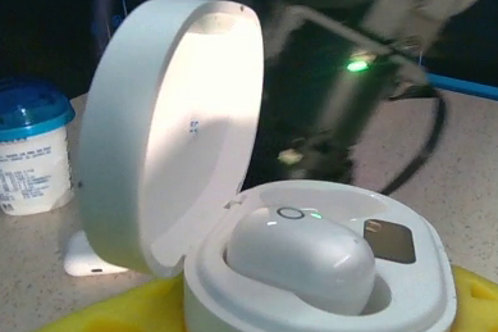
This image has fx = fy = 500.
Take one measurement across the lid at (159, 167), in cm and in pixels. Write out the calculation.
True size ~ 4.2 cm
Edge pixels: (137, 270), (197, 1)
Size in pixels = sqrt((197 - 137)**2 + (270 - 1)**2) = 276 px
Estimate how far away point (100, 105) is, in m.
0.068
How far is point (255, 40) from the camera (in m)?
0.100
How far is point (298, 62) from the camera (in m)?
0.234
